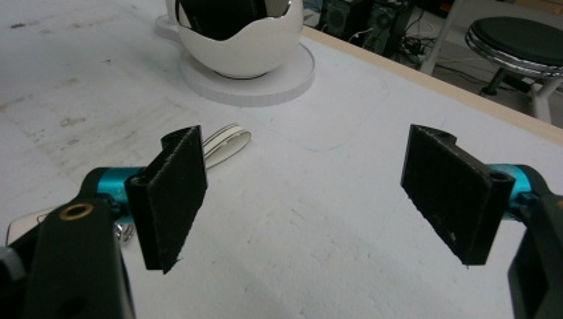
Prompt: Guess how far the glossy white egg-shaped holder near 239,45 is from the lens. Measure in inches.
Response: 10.6 inches.

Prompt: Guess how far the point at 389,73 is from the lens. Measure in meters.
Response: 0.388 meters.

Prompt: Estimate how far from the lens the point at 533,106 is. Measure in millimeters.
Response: 1422 millimeters.

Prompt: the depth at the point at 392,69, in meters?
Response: 0.429 meters.

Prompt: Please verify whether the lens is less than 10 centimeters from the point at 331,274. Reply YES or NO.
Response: NO.

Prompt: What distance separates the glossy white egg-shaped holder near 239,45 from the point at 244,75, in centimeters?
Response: 4.4 centimeters.

